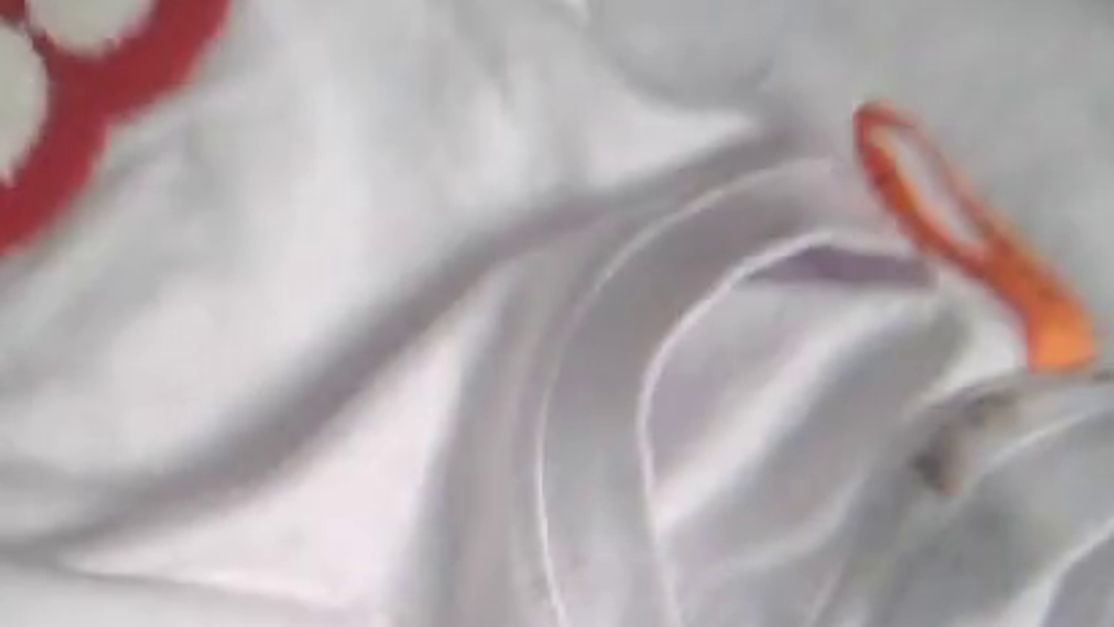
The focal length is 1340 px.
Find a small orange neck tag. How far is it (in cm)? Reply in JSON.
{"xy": [962, 230], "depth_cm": 23.1}
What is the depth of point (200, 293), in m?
0.243
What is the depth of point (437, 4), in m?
0.248
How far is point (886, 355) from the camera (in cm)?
21.3
